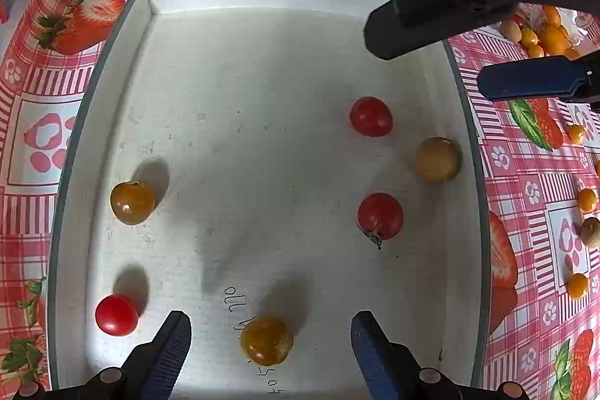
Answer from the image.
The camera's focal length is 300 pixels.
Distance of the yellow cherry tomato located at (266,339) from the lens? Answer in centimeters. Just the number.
12.4
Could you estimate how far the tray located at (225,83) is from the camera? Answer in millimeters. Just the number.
163
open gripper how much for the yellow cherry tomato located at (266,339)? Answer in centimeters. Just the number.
2.2
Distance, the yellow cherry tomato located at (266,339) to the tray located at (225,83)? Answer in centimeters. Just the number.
14.4
